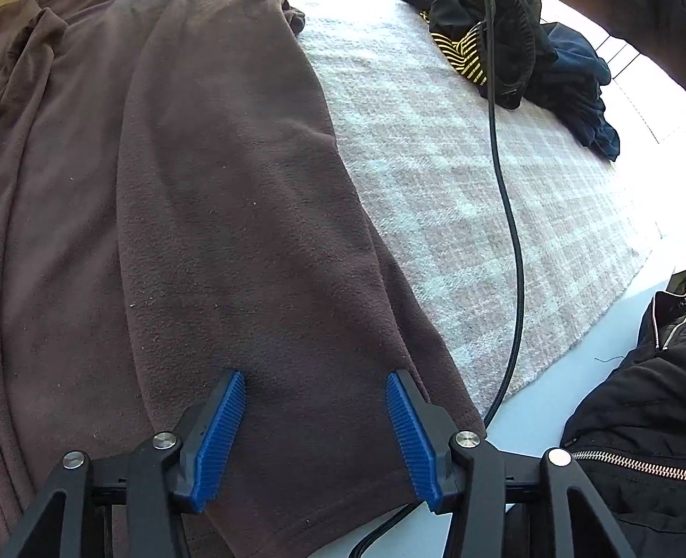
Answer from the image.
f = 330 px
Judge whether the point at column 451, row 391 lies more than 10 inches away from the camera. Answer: no
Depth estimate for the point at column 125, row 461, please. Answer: 2.4 inches
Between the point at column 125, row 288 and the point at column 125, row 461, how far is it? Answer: 2.9 inches
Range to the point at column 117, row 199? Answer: 4.7 inches
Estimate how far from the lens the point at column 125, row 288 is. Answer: 4.4 inches
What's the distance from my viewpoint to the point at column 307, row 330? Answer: 5.1 inches
